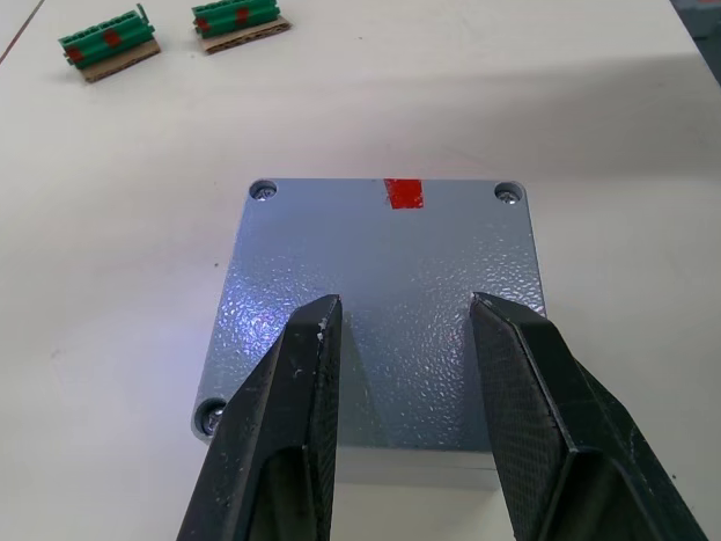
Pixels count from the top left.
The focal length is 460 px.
Question: farther from camera: pixel (317, 239) than pixel (65, 80)? Answer yes or no.
Answer: no

Question: please estimate depth for the lid near (379, 297)
A rough figure will do.
Answer: Approximately 107 millimeters.

Question: Does the camera see pixel (229, 421) from a shorter distance than pixel (264, 204)? Answer yes or no.
Answer: yes

Question: distance camera pixel (198, 426)
A rough figure will do.
Answer: Looks like 96 millimeters.

Question: Tell me the distance from the viewpoint to pixel (15, 24). A rough figure will do.
Answer: I'd estimate 283 millimeters.

Question: how far away is pixel (29, 17) from the camera in this shot
A rough figure will do.
Answer: Close to 287 millimeters.

Question: Between pixel (317, 239) and the lid near (379, 297), what's the distance? A rough figure will do.
Answer: About 23 millimeters apart.

